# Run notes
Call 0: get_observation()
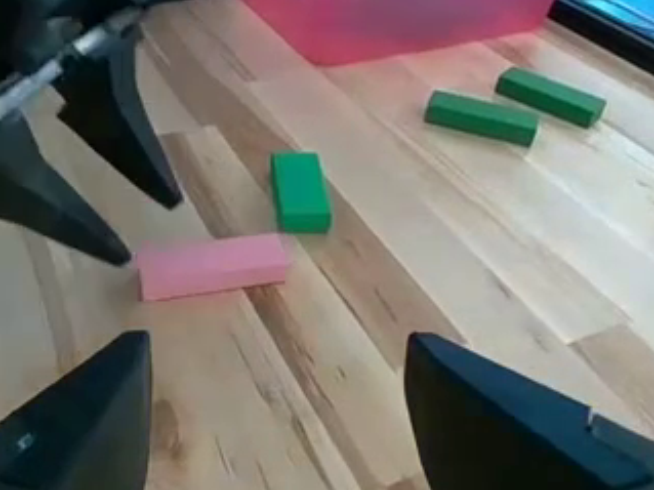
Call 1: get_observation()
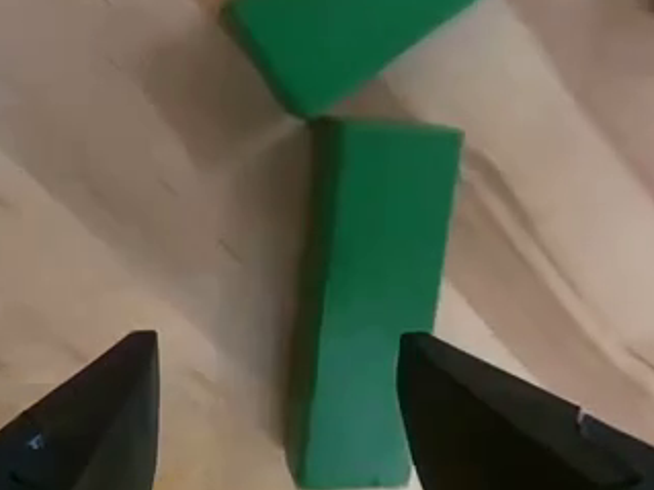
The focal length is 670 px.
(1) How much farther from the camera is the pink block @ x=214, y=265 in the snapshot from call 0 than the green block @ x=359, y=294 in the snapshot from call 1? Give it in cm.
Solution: 20.8 cm
